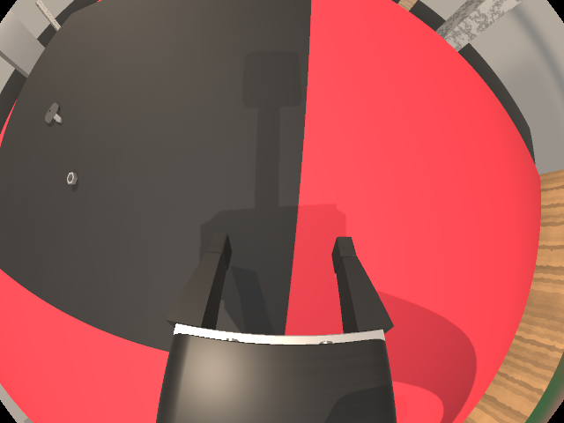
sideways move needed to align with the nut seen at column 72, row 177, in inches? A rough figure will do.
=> Probably 7 inches left.
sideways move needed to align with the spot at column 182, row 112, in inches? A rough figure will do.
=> Probably 3 inches left.
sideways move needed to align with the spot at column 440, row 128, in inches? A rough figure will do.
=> Probably 7 inches right.
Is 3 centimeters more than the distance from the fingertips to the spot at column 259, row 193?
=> no
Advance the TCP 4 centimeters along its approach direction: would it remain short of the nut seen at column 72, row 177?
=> no
